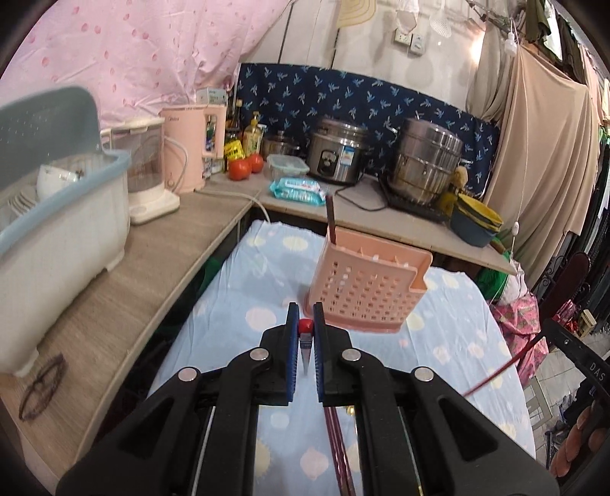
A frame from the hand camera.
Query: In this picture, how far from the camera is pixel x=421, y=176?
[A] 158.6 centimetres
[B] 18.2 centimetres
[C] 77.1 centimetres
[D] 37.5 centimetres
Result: C
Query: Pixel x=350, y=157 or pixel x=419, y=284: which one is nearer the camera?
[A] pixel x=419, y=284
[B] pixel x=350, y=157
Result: A
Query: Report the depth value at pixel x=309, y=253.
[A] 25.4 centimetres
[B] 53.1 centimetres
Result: B
